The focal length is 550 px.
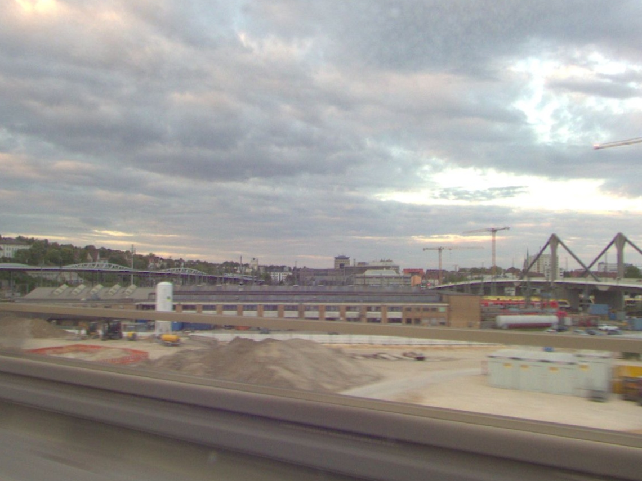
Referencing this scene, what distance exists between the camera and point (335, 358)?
175ft

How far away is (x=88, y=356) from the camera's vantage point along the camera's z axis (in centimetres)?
6773

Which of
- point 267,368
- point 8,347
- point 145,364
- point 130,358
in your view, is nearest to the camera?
point 8,347

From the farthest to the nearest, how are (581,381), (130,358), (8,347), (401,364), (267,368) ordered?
(401,364) → (130,358) → (581,381) → (267,368) → (8,347)

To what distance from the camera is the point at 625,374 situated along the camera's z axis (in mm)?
50793

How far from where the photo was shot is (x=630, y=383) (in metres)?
46.8

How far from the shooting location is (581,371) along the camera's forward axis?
48.2m

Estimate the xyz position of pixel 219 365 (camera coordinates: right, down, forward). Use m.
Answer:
(-9.09, 10.74, 48.43)

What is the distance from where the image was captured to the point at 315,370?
4796cm

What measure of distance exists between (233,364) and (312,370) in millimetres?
6913

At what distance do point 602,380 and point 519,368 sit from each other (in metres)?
6.63

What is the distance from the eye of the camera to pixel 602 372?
4730 cm

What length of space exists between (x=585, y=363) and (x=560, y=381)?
8.39ft

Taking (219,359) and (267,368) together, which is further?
(219,359)

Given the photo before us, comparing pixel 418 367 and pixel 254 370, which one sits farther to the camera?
pixel 418 367

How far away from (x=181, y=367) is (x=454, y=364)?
3496 centimetres

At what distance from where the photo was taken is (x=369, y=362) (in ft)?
230

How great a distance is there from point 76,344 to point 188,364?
29359 mm

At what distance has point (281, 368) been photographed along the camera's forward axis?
45140 mm

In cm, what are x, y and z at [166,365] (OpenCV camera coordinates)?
(-1464, 1134, 5134)

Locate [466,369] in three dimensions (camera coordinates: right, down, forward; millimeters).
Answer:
(16673, 14329, 64338)

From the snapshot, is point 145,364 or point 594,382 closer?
point 594,382

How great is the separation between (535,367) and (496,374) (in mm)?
3501
